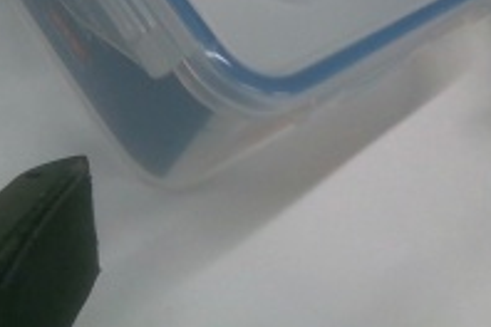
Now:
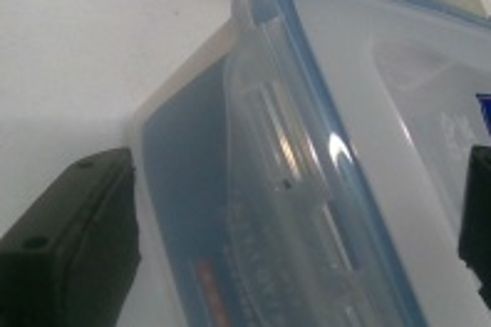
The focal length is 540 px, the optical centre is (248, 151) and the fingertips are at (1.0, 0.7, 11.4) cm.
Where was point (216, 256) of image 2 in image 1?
[55, 2]
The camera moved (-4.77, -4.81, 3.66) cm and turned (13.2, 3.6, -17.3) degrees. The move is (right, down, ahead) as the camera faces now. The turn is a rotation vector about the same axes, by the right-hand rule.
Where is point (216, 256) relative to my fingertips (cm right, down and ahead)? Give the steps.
Same point in image 1: (55, 2)
Lens distortion: small
With the camera's turn undone = (55, 2) rotated by (-13.2, -3.6, 17.3) degrees = (60, 73)
Parallax in y = 73 − 256 = -183 px
Pixels from centre = 73 − 151 = -78 px
Depth = (focal length × move down − pixels from centre × move ahead) ÷ parallax = (540 × (-4.81) − (-78) × 3.66) ÷ (-183) = (-2597.4 − (-285.48)) ÷ (-183) = -2311.92 ÷ (-183) = 12.6 cm
Right of the camera = (x − centre x) × depth ÷ focal length = (216 − 248) × 12.6 ÷ 540 = -0.7 cm
Down from the camera = (y − centre y) × depth ÷ focal length = (256 − 151) × 12.6 ÷ 540 = 2.5 cm
Offset = (right, down, depth) − fingertips = (-0.7, 2.5, 12.6) − (1.0, 0.7, 11.4) = (-1.7, 1.8, 1.2) cm
Between the fingers? no
